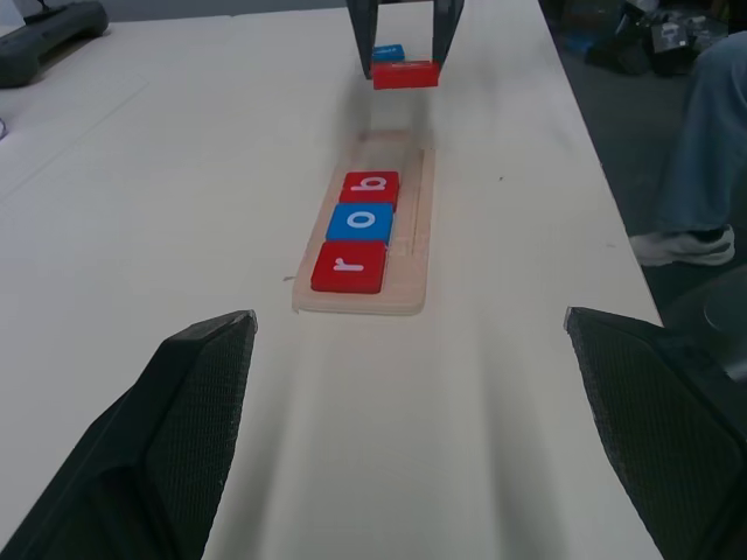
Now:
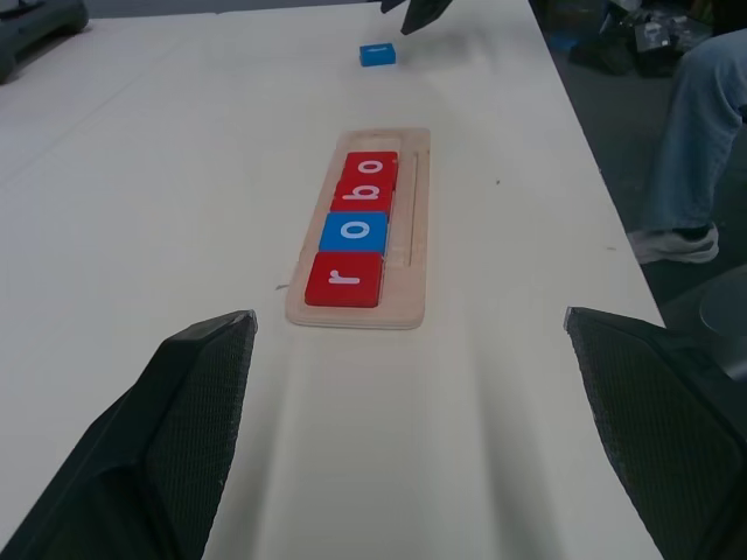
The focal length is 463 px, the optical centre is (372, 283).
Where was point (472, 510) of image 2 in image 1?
[466, 484]
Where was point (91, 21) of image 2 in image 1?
[111, 25]
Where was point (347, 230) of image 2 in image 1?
[353, 220]
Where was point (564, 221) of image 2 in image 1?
[566, 213]
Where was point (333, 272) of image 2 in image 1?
[338, 259]
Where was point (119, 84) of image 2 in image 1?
[137, 84]
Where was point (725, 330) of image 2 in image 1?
[732, 326]
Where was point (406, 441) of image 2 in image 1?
[405, 419]
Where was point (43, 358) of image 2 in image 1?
[62, 339]
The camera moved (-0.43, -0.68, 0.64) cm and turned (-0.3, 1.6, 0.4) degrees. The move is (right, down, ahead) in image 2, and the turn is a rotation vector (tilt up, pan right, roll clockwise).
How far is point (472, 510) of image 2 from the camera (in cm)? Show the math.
Same point in image 1: (466, 484)
Lens distortion: small
Without the rotation = (466, 484) rotated by (0.3, -1.6, -0.4) degrees = (454, 479)
Disparity in y = 479 − 510 = -31 px
Pixels from centre = 479 − 283 = 196 px
Depth = (focal length × move down − pixels from centre × move ahead) ÷ disparity = (463 × (-0.68) − 196 × 0.64) ÷ (-31) = (-314.84 − 125.44) ÷ (-31) = -440.28 ÷ (-31) = 14.2 cm
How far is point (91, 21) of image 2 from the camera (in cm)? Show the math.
Same point in image 1: (111, 25)
Lens distortion: small
Without the rotation = (111, 25) rotated by (0.3, -1.6, -0.4) degrees = (91, 19)
Disparity in y = 19 − 21 = -2 px, too small to triangulate
Estimated depth ≈ 58.8 cm
